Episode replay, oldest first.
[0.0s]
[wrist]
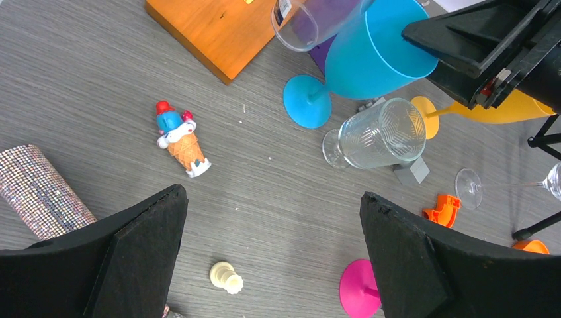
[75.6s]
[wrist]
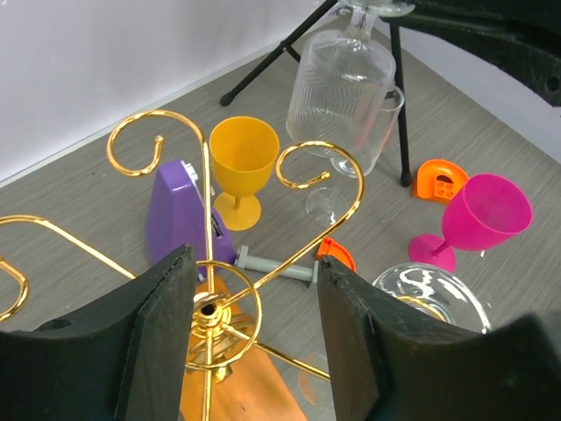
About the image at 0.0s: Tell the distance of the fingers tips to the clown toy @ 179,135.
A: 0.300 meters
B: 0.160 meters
B
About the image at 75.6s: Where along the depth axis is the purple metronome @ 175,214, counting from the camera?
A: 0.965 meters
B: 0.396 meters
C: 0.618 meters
B
